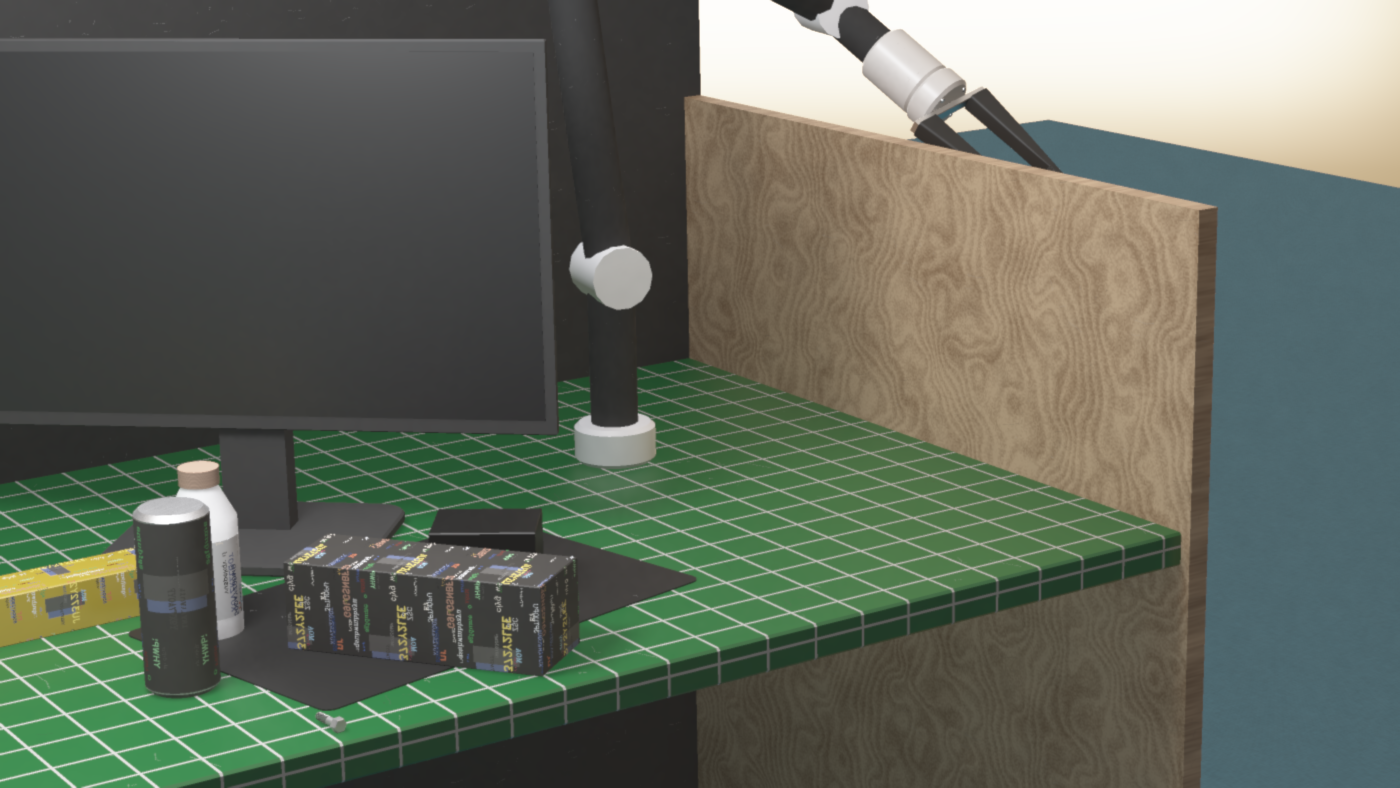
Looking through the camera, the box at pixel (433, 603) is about 2.00 metres away.
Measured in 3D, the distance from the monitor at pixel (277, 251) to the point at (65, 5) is 0.36 metres.
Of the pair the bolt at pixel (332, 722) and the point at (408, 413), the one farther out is the point at (408, 413).
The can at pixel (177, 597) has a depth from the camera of 1.94 metres.
